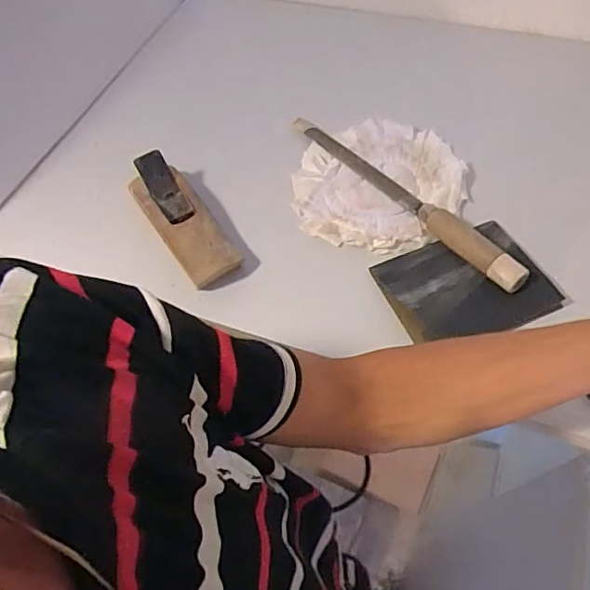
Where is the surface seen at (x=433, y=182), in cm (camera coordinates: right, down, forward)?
(14.4, -11.7, 56.5)

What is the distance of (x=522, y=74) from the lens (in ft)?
2.400

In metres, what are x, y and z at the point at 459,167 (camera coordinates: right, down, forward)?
(0.172, -0.133, 0.566)

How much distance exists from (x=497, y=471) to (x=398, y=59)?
1.407m

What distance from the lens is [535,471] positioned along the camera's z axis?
1.687 metres

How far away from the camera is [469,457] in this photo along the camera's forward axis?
184.2 cm

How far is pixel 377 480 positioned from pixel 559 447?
0.620 metres

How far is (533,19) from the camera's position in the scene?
0.739 m

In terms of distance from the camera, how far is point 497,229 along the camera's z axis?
1.736 ft

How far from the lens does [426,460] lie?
1.917m

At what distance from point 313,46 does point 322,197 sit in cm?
42.4

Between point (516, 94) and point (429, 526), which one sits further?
point (429, 526)

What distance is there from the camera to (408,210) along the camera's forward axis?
54.2 centimetres

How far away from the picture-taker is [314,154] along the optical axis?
0.588 meters

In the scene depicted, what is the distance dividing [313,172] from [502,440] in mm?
1508

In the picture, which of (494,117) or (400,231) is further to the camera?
(494,117)

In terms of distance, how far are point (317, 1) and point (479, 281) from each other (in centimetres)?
51.2

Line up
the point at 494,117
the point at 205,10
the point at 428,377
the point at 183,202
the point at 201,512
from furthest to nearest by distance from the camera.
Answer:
1. the point at 205,10
2. the point at 494,117
3. the point at 183,202
4. the point at 428,377
5. the point at 201,512

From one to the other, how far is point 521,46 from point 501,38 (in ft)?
0.119

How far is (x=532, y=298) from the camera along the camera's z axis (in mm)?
477

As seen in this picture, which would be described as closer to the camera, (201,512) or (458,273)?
(201,512)

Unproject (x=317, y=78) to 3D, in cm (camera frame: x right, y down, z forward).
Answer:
(3.9, -37.2, 93.0)

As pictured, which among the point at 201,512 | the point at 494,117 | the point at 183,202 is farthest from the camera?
the point at 494,117
